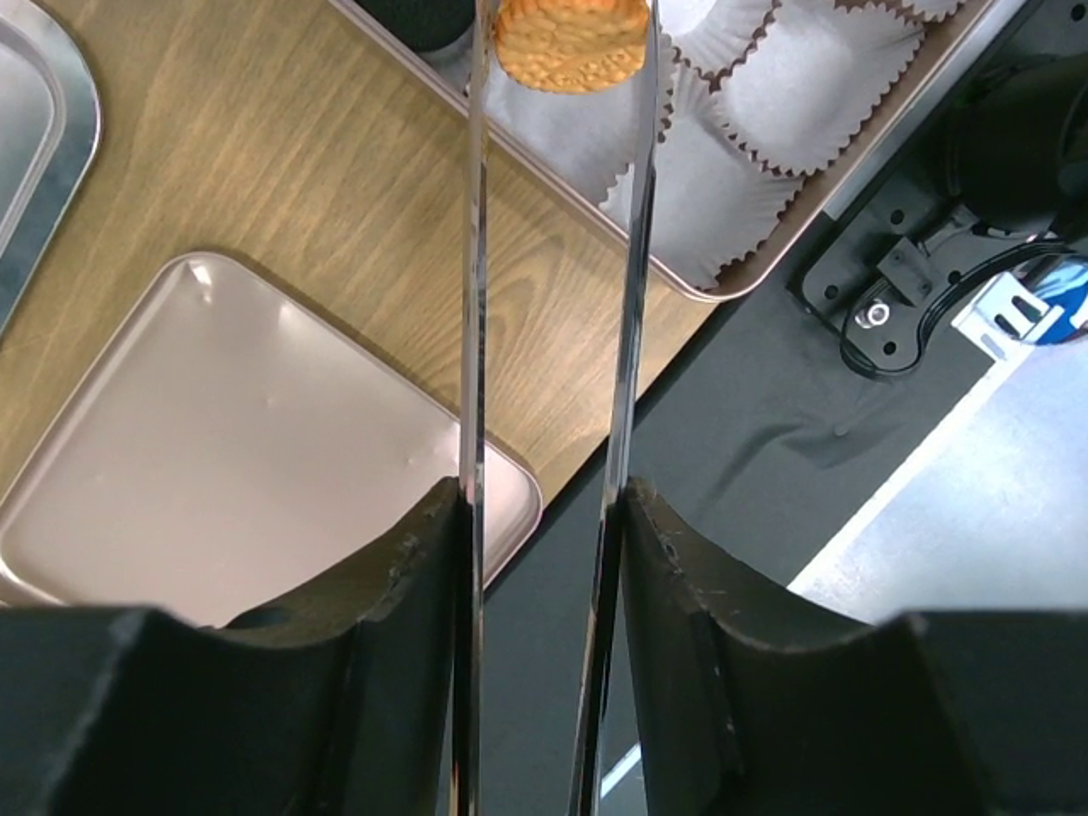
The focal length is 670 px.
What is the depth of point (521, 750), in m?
0.35
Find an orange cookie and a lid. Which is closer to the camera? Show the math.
Orange cookie: at (572, 43), depth: about 19.5 cm
Lid: at (223, 458), depth: about 28.8 cm
Compare the depths: 19.5 < 28.8
Closer: orange cookie
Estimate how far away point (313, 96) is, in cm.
25.1
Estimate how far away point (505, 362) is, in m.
0.29
